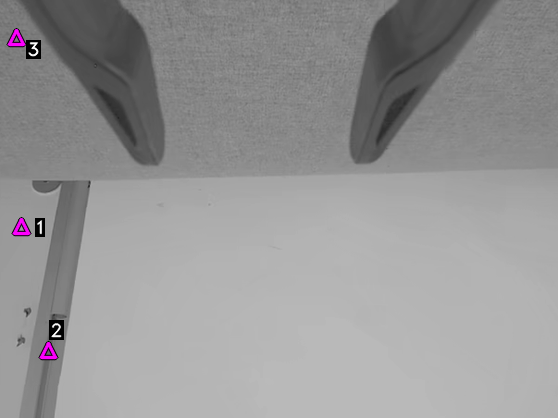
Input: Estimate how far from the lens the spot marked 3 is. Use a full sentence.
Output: As far as I can tell, the spot marked 3 is 29 cm from the camera.
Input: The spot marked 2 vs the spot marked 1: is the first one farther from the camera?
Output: no
